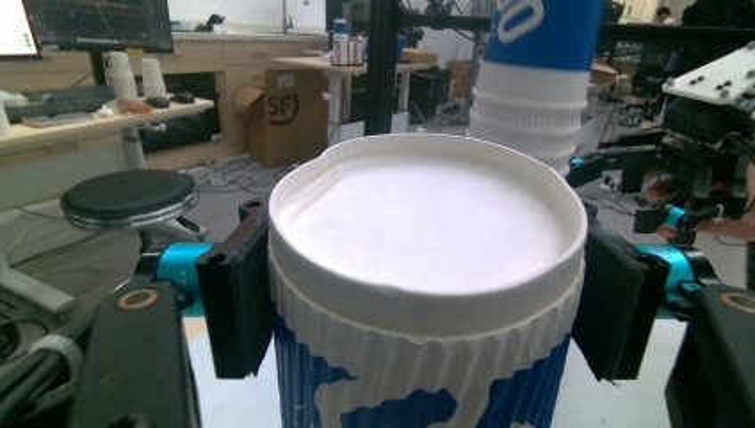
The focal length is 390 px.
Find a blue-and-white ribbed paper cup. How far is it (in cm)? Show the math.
Location: (533, 75)
Endpoints: (481, 67), (586, 88)
Size in the image = sqrt((586 - 481)^2 + (88 - 67)^2) = 107 px
True size ≈ 6.7 cm
Depth = focal length * true size / size in the image = 390 * 6.7 / 107 = 24.4 cm
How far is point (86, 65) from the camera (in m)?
1.840
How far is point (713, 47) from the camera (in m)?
0.860
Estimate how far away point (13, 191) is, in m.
1.377
